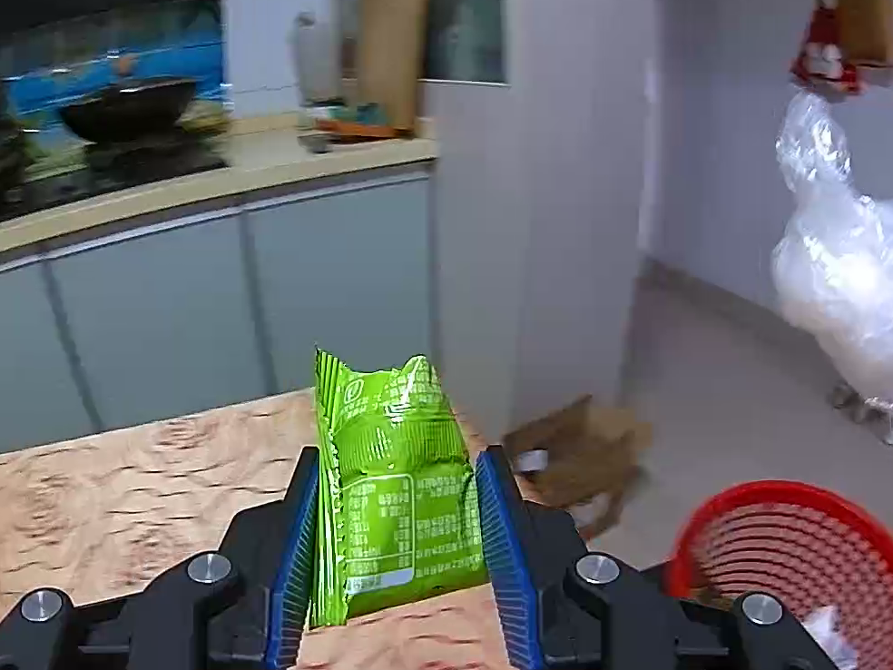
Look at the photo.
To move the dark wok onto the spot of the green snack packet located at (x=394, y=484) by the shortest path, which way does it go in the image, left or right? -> right
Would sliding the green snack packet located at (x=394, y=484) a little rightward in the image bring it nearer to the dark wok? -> no
